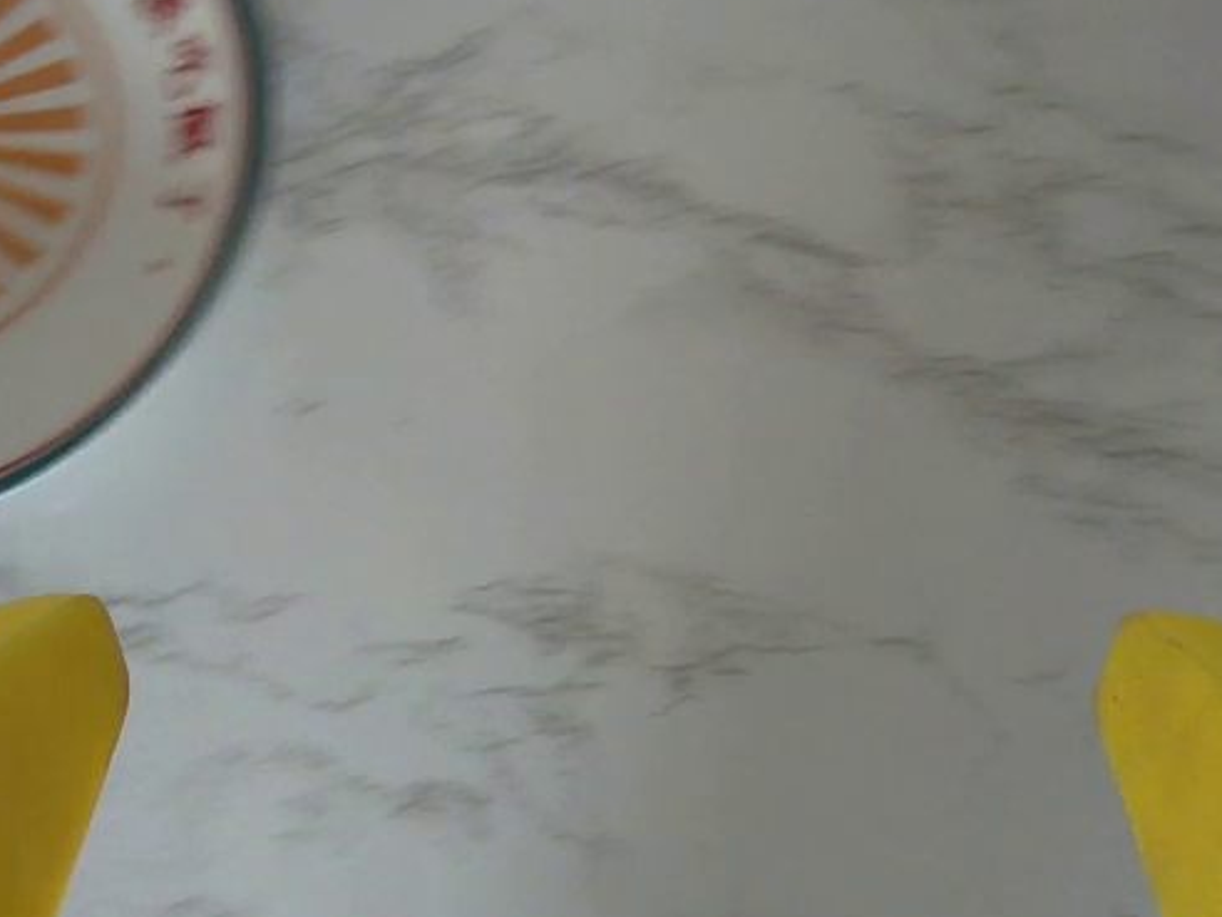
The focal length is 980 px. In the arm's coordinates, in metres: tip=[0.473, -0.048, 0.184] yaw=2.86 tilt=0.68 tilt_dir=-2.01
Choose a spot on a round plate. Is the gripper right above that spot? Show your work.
Round plate: pixel (40, 98)
Spot straight below the gripper: (538, 557)
Error right in the image: about -0.134 m
Error up in the image: about 0.117 m
Image right, in the arm's axes = (cos(yaw), sin(yaw)) = (cos(2.86), sin(2.86)) = (-0.961, 0.278)
Image up, in the arm's axes = (-sin(yaw), cos(yaw)) = (-0.278, -0.961)
Move = error right * image right + error up * image up = -0.134 * (-0.961, 0.278) + 0.117 * (-0.278, -0.961) = (0.096, -0.150) m
Target = tip + move = (0.473, -0.048) + (0.096, -0.150) = (0.569, -0.198) m
Distance to move = sqrt(0.096^2 + (-0.150)^2) = 0.178 m
Lined up (within 0.02 m)? 0.178 >= 0.02, so no
